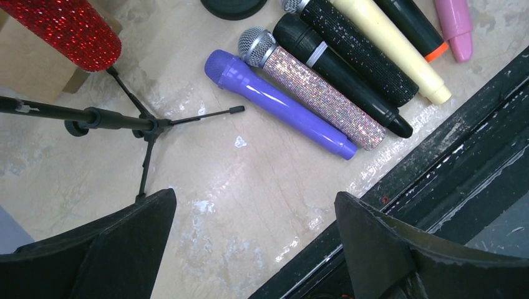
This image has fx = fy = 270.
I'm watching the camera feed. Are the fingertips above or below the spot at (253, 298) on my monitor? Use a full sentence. In the image, the fingertips are above the spot at (253, 298).
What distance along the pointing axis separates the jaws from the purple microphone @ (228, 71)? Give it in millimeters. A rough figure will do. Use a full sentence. Only counting the approach direction, the purple microphone @ (228, 71) is forward of the fingertip plane by 226 millimeters.
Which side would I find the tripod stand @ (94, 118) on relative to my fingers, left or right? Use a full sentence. The lateral correction needed for the tripod stand @ (94, 118) is to the left.
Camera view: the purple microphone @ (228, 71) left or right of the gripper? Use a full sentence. With respect to the fingers, the purple microphone @ (228, 71) is located on the left.
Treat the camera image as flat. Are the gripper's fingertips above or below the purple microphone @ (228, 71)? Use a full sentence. In the camera image, the gripper's fingertips are below the purple microphone @ (228, 71).
